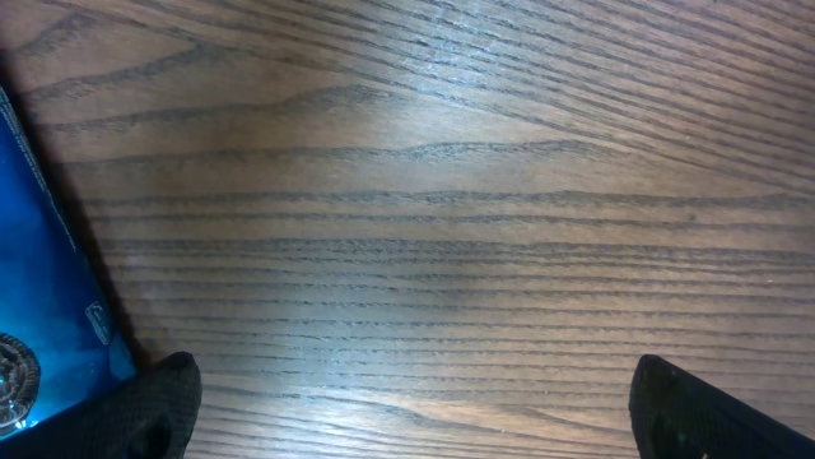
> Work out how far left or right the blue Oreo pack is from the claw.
Estimate: 10.4 centimeters to the left.
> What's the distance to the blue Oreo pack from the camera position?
12.4 centimeters, roughly.
